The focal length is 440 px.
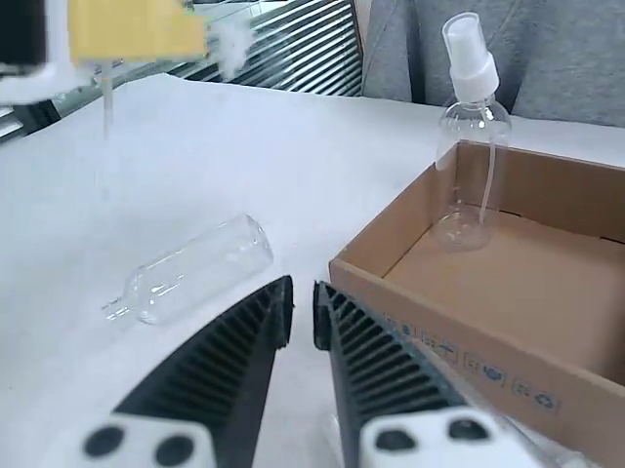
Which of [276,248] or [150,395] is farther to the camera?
[276,248]

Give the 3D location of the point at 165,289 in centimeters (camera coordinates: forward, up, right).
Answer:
(31.0, -3.9, -11.0)

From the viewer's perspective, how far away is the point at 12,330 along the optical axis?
298 mm

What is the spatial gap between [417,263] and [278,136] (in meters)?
0.242

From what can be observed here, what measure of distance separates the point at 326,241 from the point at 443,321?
143mm

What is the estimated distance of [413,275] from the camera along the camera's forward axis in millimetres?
296

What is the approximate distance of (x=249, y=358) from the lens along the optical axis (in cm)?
10.1

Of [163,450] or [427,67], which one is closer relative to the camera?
[163,450]

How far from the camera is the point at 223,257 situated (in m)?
0.328

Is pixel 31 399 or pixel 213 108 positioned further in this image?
pixel 213 108

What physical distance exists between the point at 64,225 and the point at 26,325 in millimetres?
115

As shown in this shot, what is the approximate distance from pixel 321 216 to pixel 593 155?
0.797 feet

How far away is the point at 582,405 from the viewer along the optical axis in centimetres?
17.5

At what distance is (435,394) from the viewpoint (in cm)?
8.8

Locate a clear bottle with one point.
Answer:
(191, 268)

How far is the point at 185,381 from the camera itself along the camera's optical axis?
91 mm

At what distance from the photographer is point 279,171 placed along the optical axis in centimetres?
42.2

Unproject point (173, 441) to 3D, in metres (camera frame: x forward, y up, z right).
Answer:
(0.073, -0.034, -0.024)
